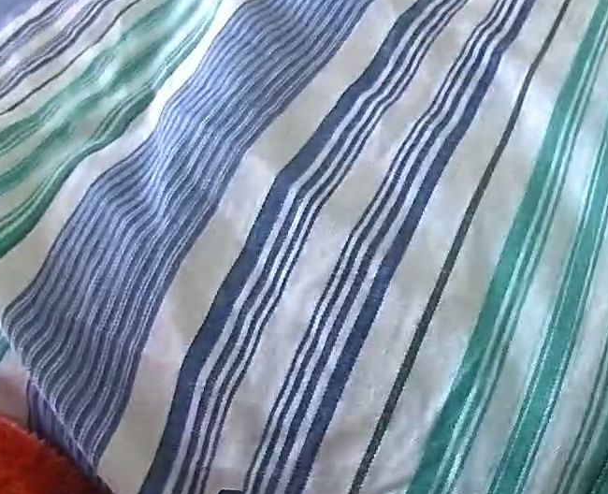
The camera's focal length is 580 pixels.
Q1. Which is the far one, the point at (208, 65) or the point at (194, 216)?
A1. the point at (208, 65)

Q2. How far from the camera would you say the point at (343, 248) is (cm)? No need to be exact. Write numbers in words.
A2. seventeen centimetres

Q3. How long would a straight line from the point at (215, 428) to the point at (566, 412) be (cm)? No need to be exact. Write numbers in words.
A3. ten centimetres

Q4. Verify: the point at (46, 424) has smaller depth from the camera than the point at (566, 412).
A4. no

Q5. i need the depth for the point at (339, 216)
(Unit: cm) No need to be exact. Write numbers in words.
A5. eighteen centimetres

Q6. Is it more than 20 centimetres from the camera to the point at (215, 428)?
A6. no

